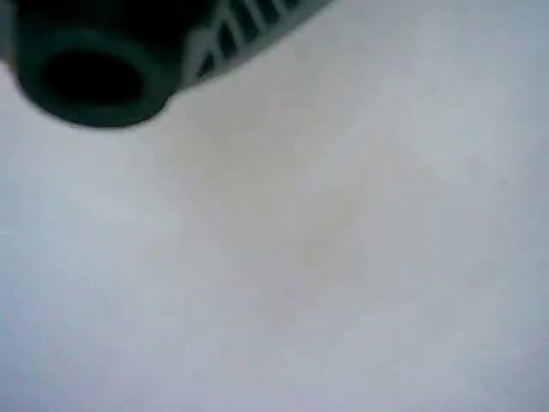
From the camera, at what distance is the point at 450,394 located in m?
0.193

